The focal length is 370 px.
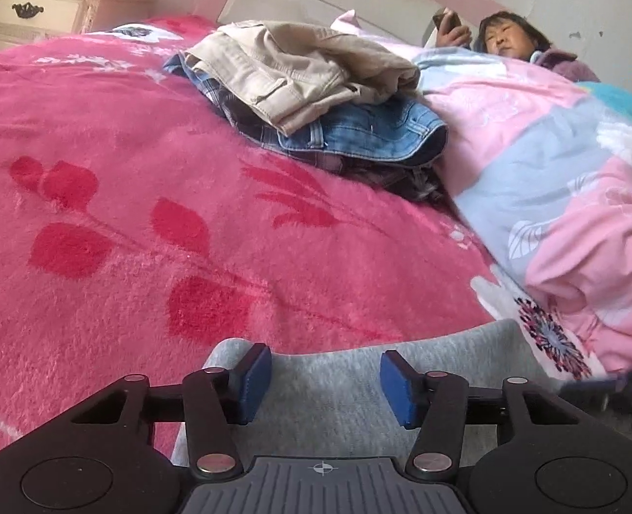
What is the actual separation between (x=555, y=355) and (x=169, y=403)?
1.191 feet

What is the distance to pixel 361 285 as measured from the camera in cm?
25.1

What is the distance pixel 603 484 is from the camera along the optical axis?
4.2 centimetres

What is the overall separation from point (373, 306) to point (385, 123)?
264 millimetres

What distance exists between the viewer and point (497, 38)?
799 millimetres

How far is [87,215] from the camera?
0.606 ft

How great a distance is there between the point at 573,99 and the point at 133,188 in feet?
1.96

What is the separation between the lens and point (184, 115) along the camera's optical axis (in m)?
0.35

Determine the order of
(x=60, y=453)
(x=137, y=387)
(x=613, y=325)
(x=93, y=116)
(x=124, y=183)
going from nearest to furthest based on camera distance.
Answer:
(x=60, y=453), (x=137, y=387), (x=124, y=183), (x=93, y=116), (x=613, y=325)

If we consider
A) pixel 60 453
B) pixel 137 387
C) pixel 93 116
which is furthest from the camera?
pixel 93 116

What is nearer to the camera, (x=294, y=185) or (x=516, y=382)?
(x=516, y=382)

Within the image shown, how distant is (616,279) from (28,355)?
47.4 centimetres

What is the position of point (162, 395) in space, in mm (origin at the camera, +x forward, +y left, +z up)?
(86, 40, -36)

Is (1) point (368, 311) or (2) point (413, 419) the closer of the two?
(2) point (413, 419)

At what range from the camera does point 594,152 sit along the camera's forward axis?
0.36 metres

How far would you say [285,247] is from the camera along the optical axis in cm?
25.0

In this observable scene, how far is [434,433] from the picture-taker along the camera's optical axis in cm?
6.9

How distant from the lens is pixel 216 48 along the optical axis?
37.1cm

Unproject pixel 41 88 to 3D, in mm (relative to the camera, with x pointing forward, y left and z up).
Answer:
(266, 276, 172)

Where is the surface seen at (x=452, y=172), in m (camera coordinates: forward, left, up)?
(0.466, -0.183, 0.115)

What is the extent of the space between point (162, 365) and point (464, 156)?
1.489 feet

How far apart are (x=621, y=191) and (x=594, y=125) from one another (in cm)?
14.6

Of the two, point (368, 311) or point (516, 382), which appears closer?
point (516, 382)
